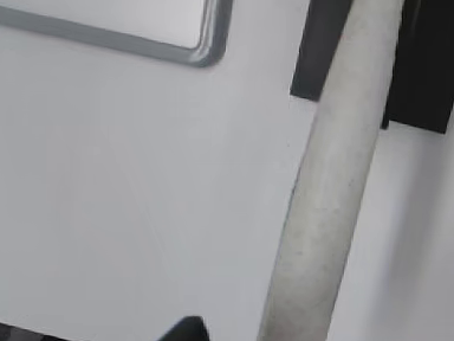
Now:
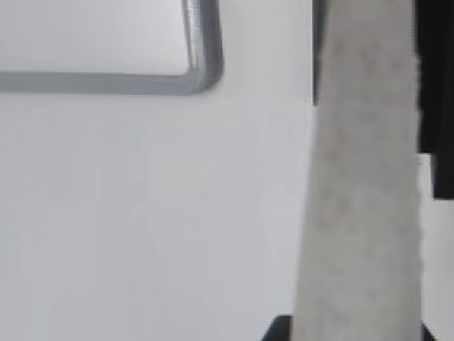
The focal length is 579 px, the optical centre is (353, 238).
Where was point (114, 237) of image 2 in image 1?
[93, 175]
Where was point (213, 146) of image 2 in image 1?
[201, 112]
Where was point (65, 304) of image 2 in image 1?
[31, 229]
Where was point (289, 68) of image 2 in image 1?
[277, 62]
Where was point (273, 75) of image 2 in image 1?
[263, 65]
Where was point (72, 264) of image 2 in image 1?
[49, 193]
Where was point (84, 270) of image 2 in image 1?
[58, 200]
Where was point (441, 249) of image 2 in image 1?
[370, 234]
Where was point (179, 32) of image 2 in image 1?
[196, 14]
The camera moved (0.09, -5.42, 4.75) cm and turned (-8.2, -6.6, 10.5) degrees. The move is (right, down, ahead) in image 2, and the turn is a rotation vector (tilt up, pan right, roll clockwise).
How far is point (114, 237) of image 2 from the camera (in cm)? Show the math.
Same point in image 1: (93, 175)
Lens distortion: small
Without the rotation = (93, 175) rotated by (8.2, 6.6, -10.5) degrees = (151, 136)
Parallax in y = 136 - 237 = -101 px
Pixels from centre = 136 - 238 = -102 px
Depth = (focal length × move down - pixels from centre × move ahead) / parallax = (579 × (-5.42) - (-102) × 4.75) / (-101) = (-3138.18 - (-484.5)) / (-101) = -2653.68 / (-101) = 26.3 cm
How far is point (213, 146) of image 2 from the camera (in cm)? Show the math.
Same point in image 1: (201, 112)
Lens distortion: small
Without the rotation = (201, 112) rotated by (8.2, 6.6, -10.5) degrees = (238, 51)
Parallax in y = 51 - 146 = -95 px
Pixels from centre = 51 - 238 = -187 px
Depth = (focal length × move down - pixels from centre × move ahead) / parallax = (579 × (-5.42) - (-187) × 4.75) / (-95) = (-3138.18 - (-888.25)) / (-95) = -2249.93 / (-95) = 23.7 cm
